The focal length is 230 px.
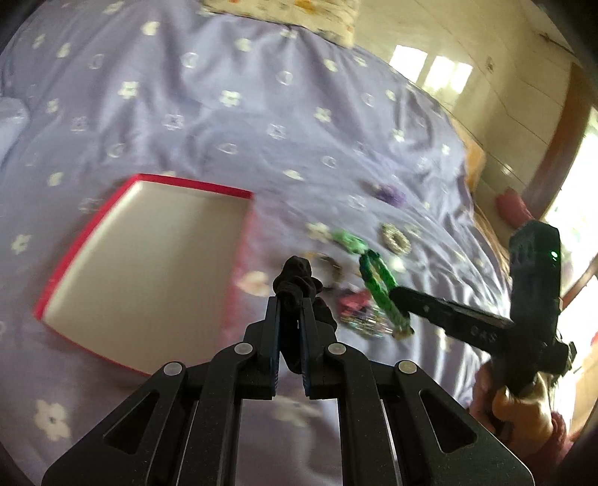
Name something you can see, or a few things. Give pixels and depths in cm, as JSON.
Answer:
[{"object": "black scrunchie", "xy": [297, 279], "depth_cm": 13.4}, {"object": "purple bedspread", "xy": [187, 112], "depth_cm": 41.1}, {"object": "red tray", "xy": [194, 183], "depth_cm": 34.2}]

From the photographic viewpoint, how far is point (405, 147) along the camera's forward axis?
60.3 centimetres

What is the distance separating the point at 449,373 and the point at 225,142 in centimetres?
57.0

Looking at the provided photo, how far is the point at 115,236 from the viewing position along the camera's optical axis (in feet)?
0.826

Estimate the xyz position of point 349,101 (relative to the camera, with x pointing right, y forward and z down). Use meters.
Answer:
(0.165, 0.517, -0.389)

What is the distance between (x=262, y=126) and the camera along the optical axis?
494 mm

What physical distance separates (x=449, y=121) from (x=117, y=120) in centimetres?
110.3

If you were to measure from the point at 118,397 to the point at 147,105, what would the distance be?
51.5 cm

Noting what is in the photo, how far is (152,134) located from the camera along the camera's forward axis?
0.378 meters

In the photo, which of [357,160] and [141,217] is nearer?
[141,217]

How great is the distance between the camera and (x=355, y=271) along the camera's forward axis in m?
0.325

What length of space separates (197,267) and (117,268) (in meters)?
0.105

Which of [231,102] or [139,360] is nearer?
[139,360]

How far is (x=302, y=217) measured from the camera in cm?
37.6

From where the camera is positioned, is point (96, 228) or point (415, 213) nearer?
point (96, 228)

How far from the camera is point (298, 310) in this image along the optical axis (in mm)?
116

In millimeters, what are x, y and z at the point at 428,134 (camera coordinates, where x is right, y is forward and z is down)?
(474, 609, -379)

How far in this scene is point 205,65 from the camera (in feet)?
1.209
